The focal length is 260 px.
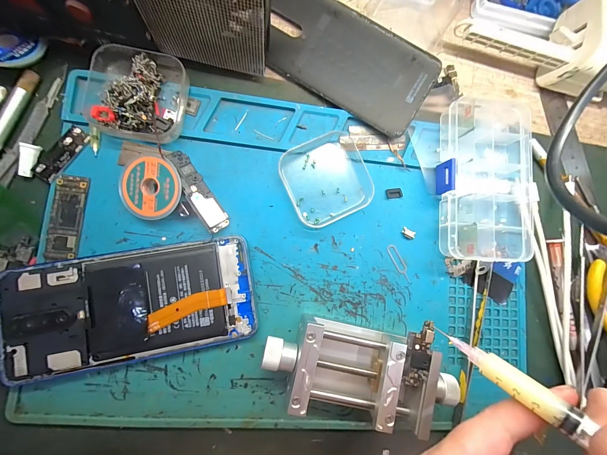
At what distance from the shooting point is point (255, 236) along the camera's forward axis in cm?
20.2

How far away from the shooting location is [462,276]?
21.8 centimetres

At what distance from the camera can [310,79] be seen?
215 mm

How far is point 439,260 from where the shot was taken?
218 mm

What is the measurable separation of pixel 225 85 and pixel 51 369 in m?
0.234

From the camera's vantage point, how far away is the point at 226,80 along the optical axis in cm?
21.3

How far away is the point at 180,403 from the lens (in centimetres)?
18.5

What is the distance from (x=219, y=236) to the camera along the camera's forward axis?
19.3 centimetres

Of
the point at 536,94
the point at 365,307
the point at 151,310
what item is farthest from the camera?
the point at 536,94

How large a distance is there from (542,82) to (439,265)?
0.200 metres

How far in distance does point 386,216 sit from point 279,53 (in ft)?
0.535

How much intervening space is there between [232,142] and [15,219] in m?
0.158

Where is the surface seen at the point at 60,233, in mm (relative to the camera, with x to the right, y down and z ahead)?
(-167, 4, 179)

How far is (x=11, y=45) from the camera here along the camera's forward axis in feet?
0.581

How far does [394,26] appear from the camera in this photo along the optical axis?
8.97 inches

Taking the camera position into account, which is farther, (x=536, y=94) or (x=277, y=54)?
(x=536, y=94)

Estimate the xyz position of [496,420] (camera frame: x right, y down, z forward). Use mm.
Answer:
(102, 103, 138)

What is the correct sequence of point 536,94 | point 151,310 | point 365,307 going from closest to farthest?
point 151,310 < point 365,307 < point 536,94

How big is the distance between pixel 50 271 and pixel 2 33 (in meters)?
0.165

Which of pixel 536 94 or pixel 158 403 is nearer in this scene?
pixel 158 403

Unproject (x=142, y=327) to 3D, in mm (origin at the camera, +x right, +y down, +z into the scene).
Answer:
(-110, 69, 178)

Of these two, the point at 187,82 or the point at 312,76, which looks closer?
the point at 187,82

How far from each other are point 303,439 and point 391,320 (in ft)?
0.363
